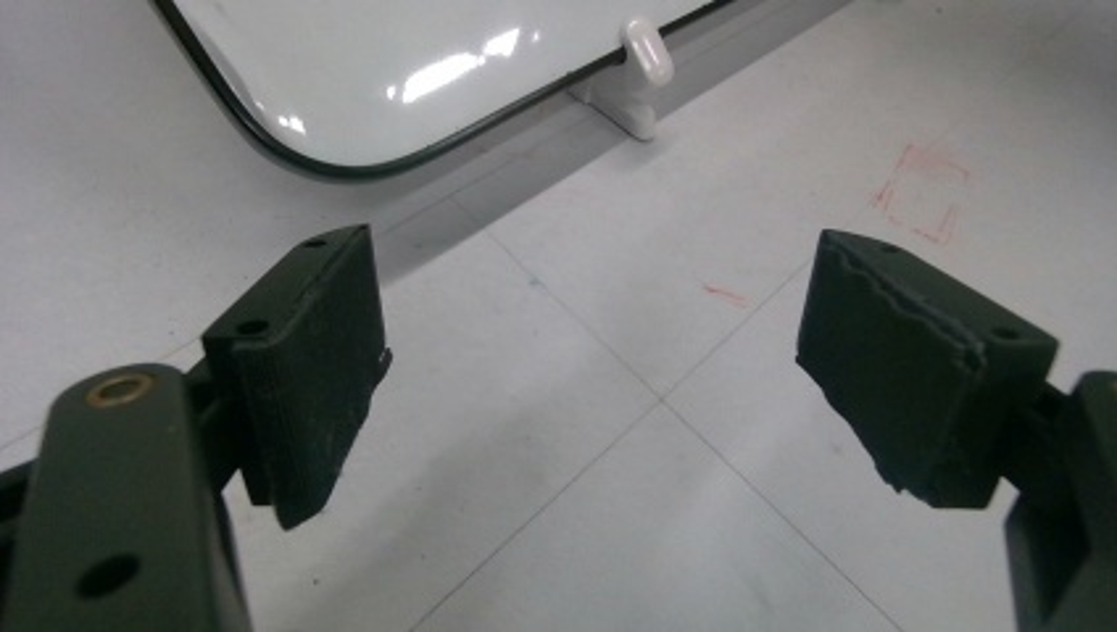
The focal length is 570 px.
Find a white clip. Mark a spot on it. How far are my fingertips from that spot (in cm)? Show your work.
Where the fingertips would meet: at (584, 291), depth ≈ 10.8 cm
White clip: at (615, 90), depth ≈ 19.7 cm
Forward = object depth - fingertip depth = 19.7 - 10.8 = 8.9 cm
Right of the fingertips ≈ 1.5 cm
Down from the fingertips ≈ -7.3 cm
Distance = sqrt(forward^2 + right^2 + down^2) = sqrt(8.9^2 + 1.5^2 + (-7.3)^2) = 11.6 cm
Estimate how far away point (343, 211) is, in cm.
17.6
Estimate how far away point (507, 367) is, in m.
0.154
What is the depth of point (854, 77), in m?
0.241
